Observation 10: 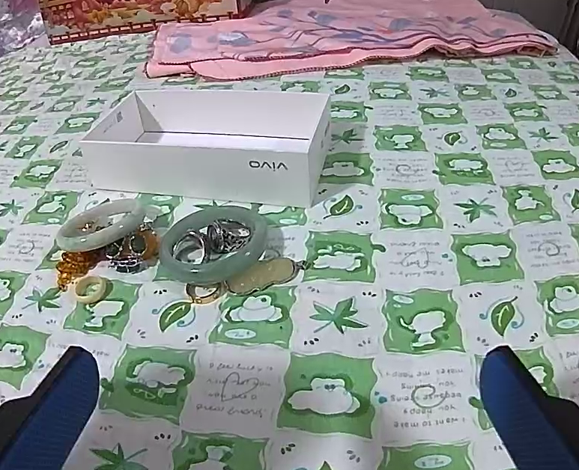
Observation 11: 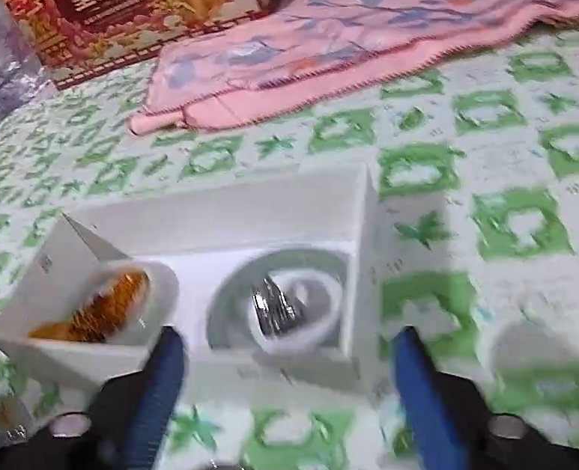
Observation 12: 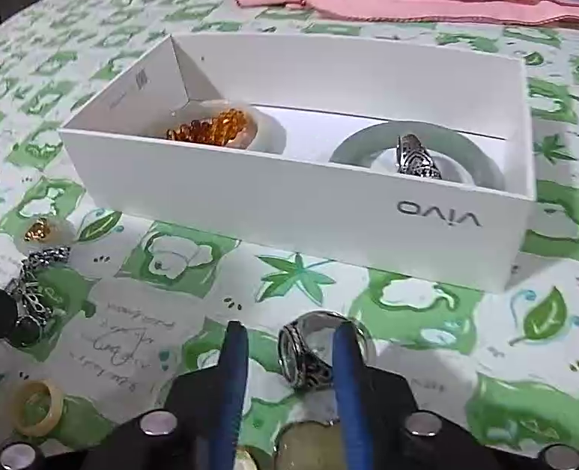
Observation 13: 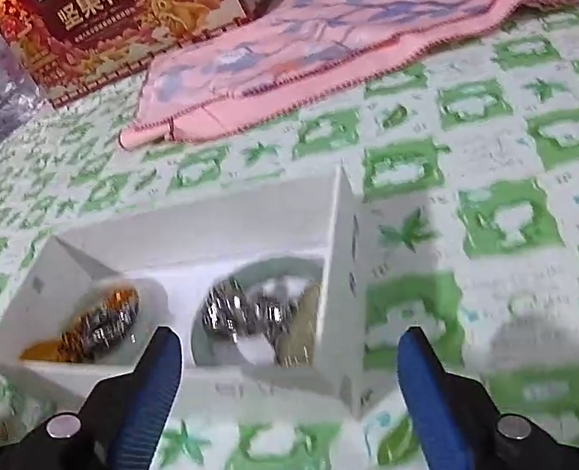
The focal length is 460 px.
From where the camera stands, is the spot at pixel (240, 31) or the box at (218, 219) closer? The box at (218, 219).
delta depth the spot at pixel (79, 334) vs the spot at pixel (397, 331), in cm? 4 cm.
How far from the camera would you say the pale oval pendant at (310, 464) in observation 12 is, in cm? 12 cm.
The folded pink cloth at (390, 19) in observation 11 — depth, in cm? 37 cm.
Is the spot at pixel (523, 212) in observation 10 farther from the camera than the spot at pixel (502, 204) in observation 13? Yep.
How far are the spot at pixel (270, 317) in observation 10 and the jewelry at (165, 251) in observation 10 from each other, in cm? 8 cm.
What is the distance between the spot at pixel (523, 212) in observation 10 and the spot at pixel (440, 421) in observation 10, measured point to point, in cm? 18 cm.
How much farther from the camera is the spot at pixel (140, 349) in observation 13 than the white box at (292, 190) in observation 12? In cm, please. 7 cm.
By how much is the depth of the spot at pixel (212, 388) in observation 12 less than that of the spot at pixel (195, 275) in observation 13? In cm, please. 15 cm.
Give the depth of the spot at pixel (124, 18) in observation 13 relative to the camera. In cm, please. 53 cm.
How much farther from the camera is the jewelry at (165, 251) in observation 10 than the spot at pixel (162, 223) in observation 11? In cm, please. 4 cm.
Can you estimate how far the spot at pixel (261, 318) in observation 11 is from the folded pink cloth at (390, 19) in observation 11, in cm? 30 cm.
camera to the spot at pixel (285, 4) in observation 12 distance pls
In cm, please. 34 cm.
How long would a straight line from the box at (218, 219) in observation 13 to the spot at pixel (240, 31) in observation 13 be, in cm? 34 cm.
